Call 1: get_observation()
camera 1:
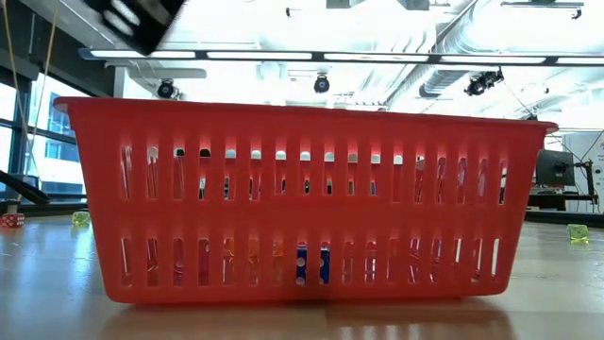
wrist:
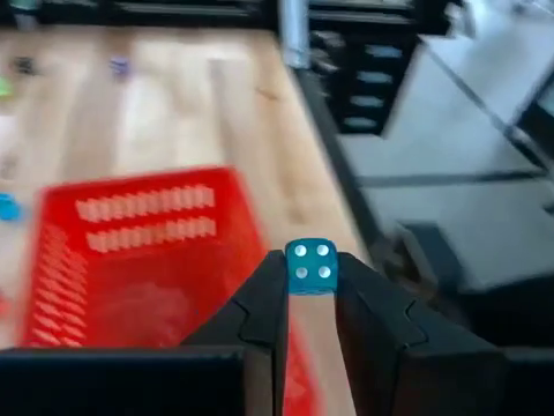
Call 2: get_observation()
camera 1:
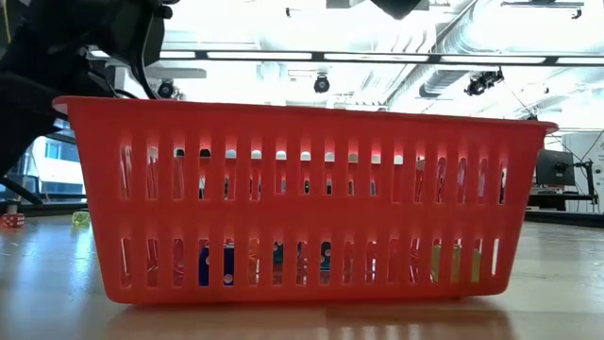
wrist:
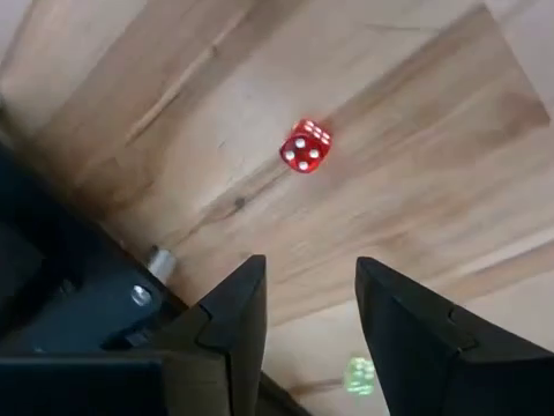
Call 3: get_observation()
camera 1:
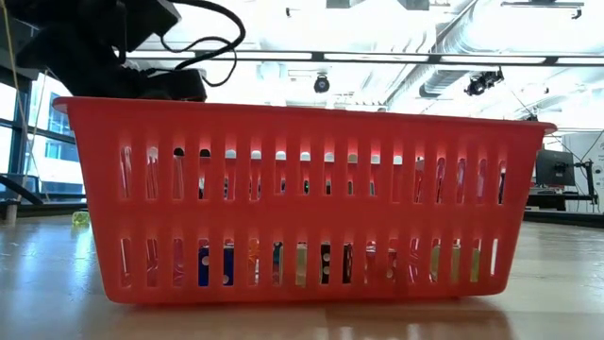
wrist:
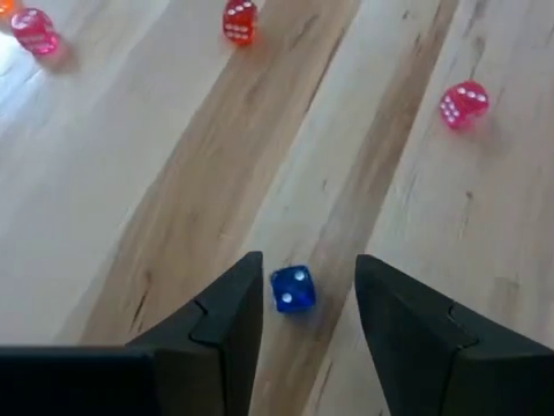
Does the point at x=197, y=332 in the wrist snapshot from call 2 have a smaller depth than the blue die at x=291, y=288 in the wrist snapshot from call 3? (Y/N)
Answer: Y.
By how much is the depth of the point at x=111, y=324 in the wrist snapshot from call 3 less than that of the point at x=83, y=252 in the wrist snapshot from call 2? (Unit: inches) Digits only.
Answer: 1.5
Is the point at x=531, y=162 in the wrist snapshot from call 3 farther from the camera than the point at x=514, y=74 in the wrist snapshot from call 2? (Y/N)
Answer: Y.
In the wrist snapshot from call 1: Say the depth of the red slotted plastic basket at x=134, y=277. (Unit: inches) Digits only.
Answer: 9.3
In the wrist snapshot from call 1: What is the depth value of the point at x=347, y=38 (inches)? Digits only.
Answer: 21.9
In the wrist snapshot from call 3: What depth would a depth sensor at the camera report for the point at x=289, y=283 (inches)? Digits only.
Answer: 4.9
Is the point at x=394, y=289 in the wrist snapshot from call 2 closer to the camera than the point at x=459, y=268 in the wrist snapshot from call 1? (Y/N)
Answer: Y.
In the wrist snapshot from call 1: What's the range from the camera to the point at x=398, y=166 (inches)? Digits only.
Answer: 68.7
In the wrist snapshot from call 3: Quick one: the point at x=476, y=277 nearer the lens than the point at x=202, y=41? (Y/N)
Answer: Y.
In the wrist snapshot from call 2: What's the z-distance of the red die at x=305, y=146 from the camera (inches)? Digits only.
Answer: 5.2
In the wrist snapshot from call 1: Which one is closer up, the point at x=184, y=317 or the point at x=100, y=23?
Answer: point at x=184, y=317
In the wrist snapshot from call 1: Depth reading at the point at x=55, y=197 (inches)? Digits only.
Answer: 8.2
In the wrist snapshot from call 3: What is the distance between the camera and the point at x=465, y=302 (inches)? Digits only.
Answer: 5.4
